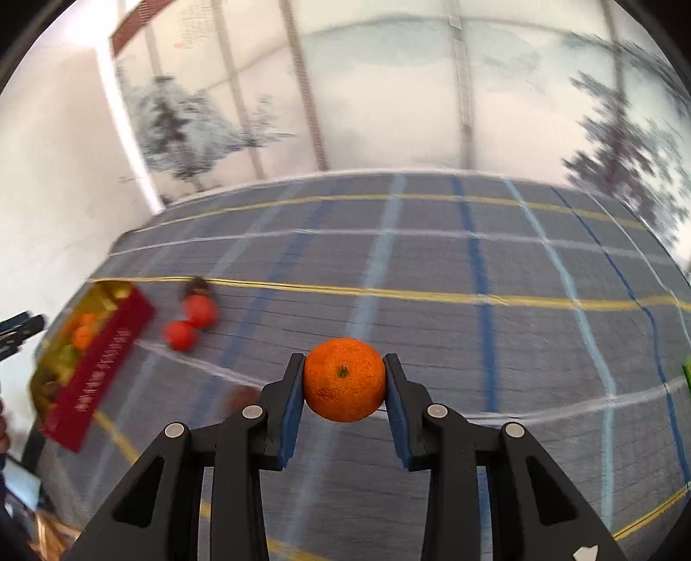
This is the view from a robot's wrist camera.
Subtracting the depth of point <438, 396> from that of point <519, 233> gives 11 centimeters.
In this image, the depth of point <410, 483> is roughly 12 centimeters.
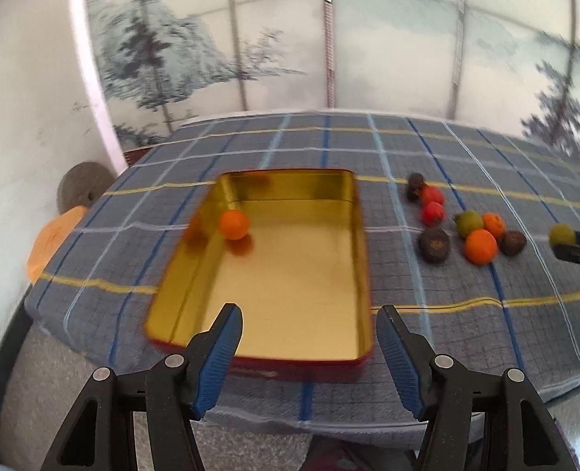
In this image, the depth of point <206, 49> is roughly 101 centimeters.
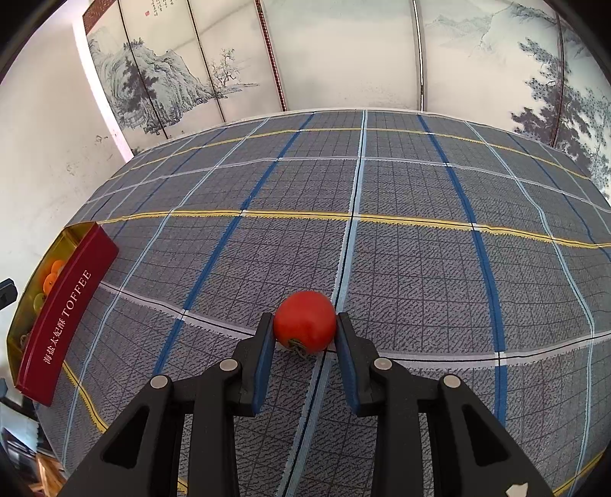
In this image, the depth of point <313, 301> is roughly 11 centimeters.
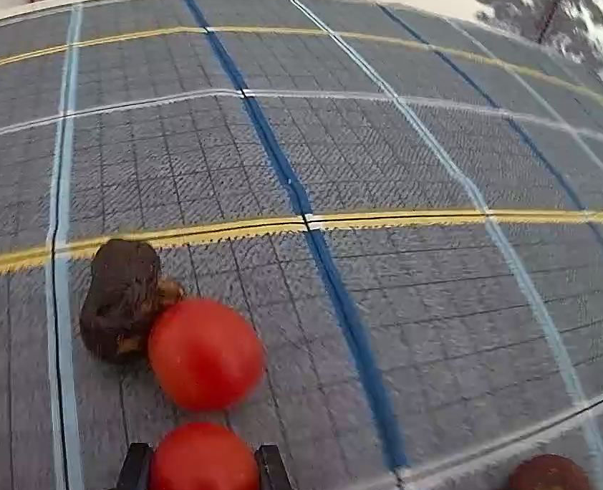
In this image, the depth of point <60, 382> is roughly 12 centimeters.
